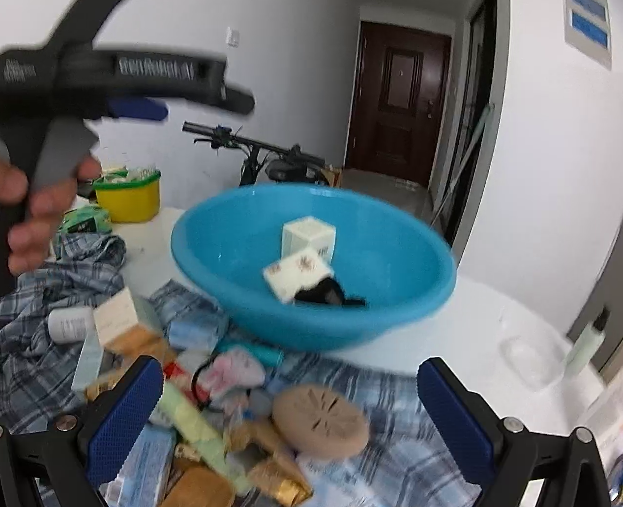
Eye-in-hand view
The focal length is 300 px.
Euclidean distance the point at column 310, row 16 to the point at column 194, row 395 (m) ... 2.507
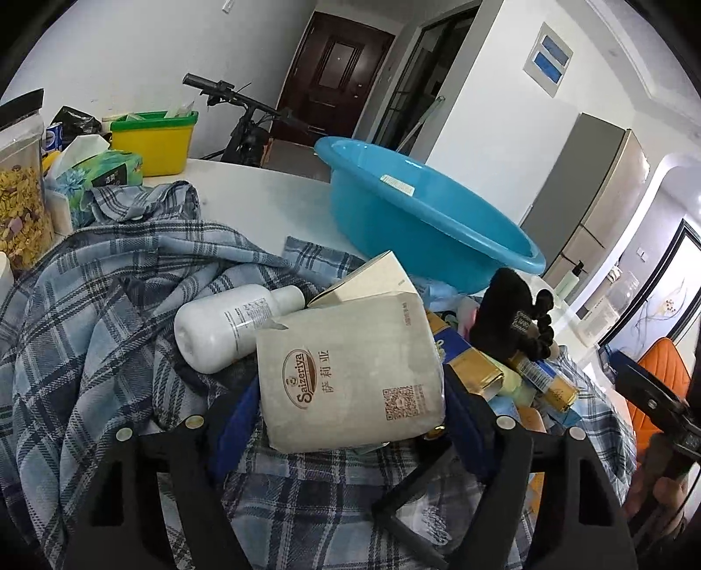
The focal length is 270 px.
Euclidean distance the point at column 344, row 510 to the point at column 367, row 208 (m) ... 0.247
